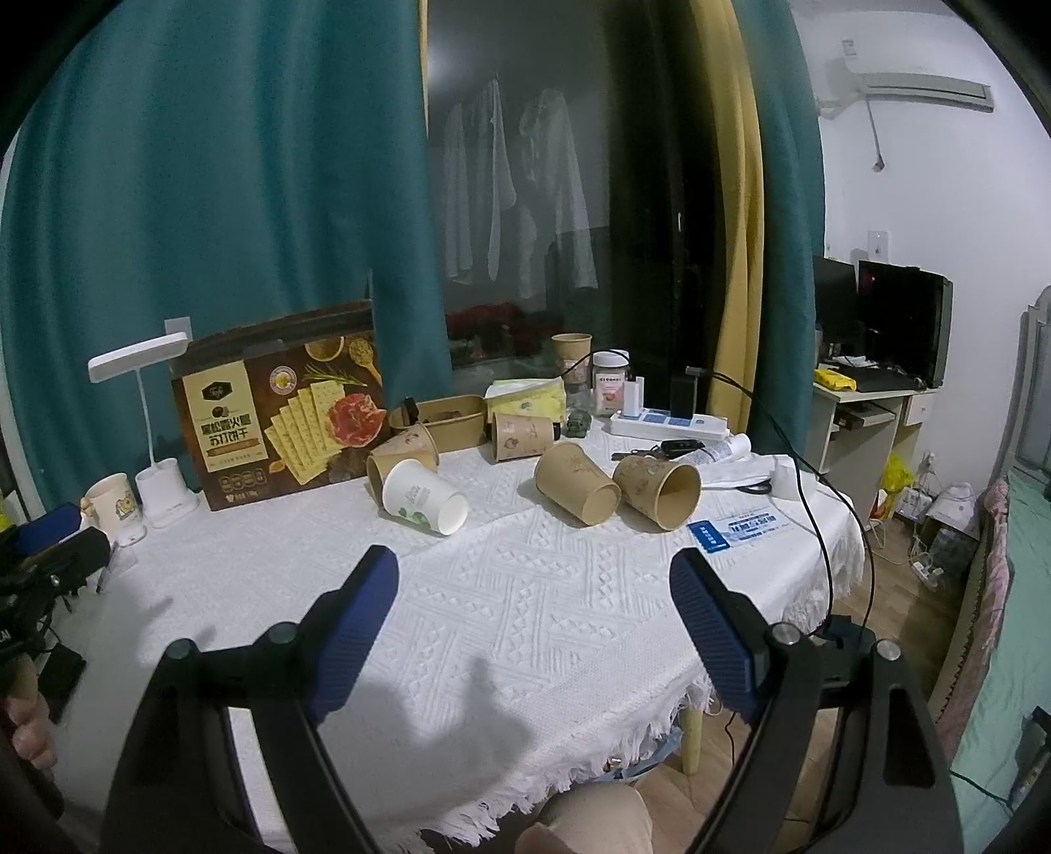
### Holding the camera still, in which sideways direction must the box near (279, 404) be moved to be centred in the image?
right

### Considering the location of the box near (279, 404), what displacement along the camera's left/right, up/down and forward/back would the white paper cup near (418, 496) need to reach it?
left: 0.232 m; up: 0.111 m; forward: 0.065 m

